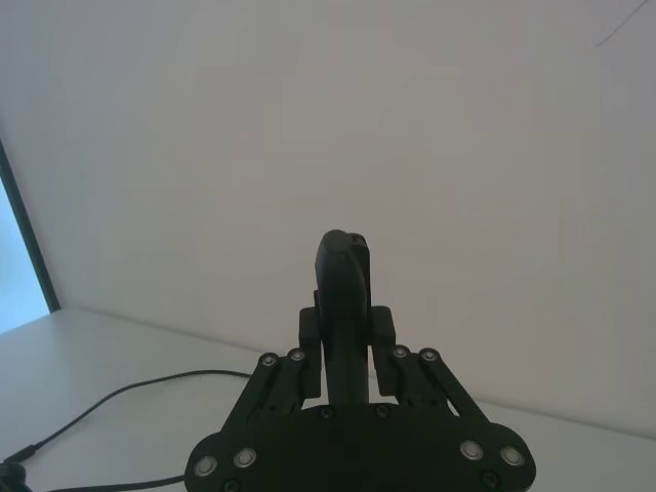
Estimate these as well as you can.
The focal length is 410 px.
Question: How far back from the lens is point column 327, row 341?
(a) 16.0 cm
(b) 32.7 cm
(c) 136.2 cm
(d) 66.7 cm
Answer: a

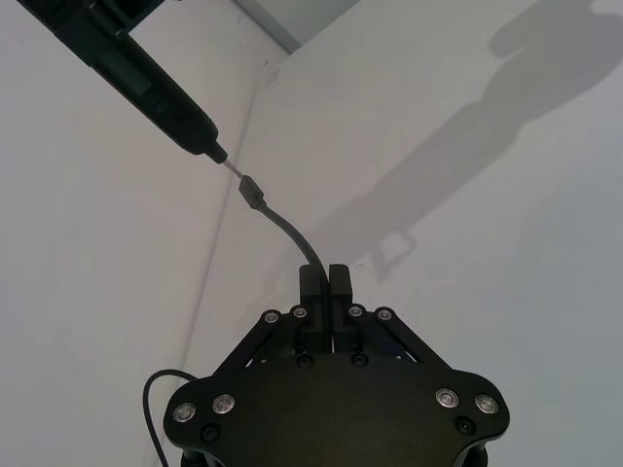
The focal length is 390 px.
Question: How far back from the lens is point column 123, row 276?
(a) 73.6 cm
(b) 50.1 cm
Answer: b

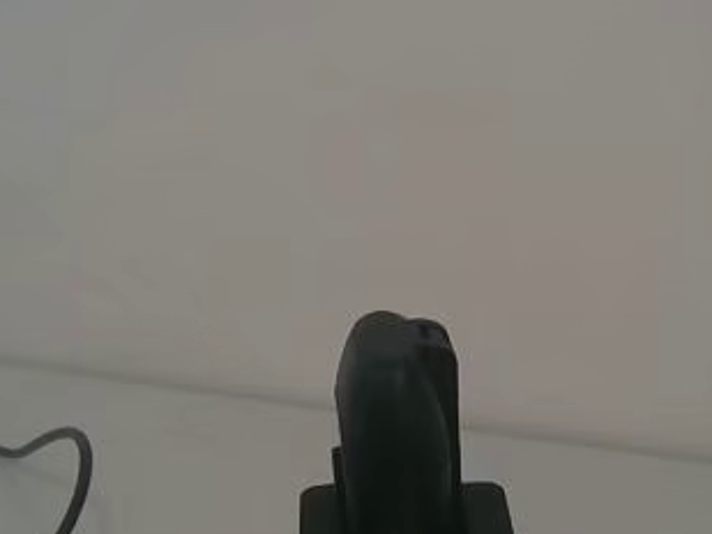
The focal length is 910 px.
Question: How far back from the lens is point column 498, row 263?
(a) 46.4 cm
(b) 27.6 cm
Answer: a

